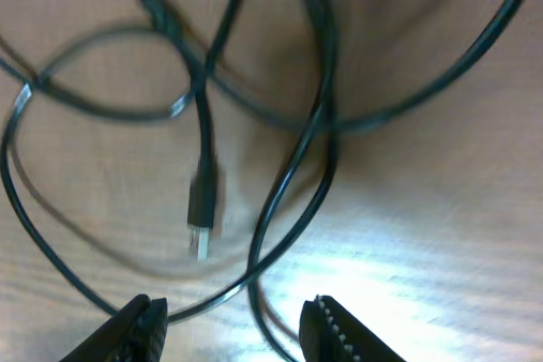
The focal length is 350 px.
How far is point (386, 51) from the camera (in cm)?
13.2
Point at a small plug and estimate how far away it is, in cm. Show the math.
Location: (204, 183)
Opposite edges: (197, 259), (206, 162)
Apparent size = √((206 - 197)² + (259 - 162)²) = 97 px
True size ≈ 4.6 cm
Distance from the camera = focal length × true size / apparent size = 350 × 4.6 / 97 = 16.6 cm
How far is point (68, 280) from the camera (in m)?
0.185
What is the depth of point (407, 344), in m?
0.148
